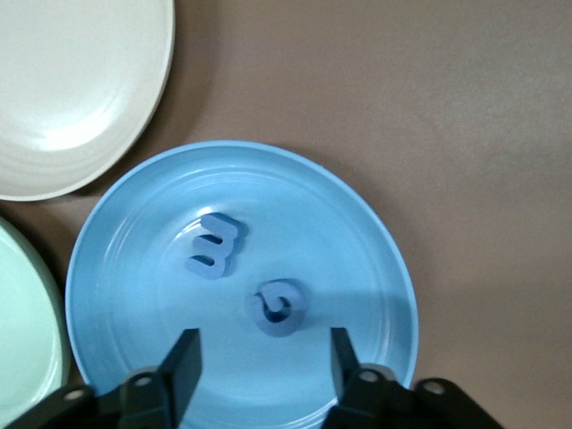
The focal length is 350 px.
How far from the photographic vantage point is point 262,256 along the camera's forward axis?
0.197m

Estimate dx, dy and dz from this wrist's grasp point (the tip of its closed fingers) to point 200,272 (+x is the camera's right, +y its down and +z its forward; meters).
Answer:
(-0.039, -0.027, 0.035)

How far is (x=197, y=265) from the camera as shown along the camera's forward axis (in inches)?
7.86

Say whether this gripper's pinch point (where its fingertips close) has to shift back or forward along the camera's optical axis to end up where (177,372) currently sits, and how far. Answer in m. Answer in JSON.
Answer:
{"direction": "back", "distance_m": 0.041}

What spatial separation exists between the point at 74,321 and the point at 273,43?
0.637ft

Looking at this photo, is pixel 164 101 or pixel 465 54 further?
pixel 164 101

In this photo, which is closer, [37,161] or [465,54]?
[465,54]

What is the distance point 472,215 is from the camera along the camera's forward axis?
184 millimetres

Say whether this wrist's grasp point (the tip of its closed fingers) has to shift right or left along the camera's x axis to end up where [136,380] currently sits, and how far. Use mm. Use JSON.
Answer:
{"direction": "left", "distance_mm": 38}

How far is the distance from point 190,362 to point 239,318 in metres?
0.066

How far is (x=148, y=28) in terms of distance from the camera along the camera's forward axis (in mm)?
191

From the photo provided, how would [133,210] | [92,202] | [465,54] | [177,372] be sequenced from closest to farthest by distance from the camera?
[177,372]
[465,54]
[133,210]
[92,202]

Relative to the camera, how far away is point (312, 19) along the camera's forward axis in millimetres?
183

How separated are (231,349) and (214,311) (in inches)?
1.02

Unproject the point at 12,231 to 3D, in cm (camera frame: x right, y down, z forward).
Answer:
(-17.3, 1.0, 21.5)

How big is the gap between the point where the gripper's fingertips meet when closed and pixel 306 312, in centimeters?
3.7

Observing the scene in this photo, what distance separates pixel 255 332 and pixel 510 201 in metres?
0.159

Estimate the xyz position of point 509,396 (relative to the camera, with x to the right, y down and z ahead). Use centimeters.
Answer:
(12.5, 10.2, 19.4)

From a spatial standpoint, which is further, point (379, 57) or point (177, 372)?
point (379, 57)

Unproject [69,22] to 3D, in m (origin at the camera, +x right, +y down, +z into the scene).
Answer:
(-0.128, -0.113, 0.200)

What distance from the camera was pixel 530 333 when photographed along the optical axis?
0.187 metres

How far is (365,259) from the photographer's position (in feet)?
0.605

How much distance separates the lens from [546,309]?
18.4cm

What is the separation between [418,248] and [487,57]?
10.4 centimetres

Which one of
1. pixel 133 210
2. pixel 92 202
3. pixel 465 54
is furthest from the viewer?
pixel 92 202

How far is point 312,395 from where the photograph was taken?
20.5cm

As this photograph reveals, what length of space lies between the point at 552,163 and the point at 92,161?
0.814 ft
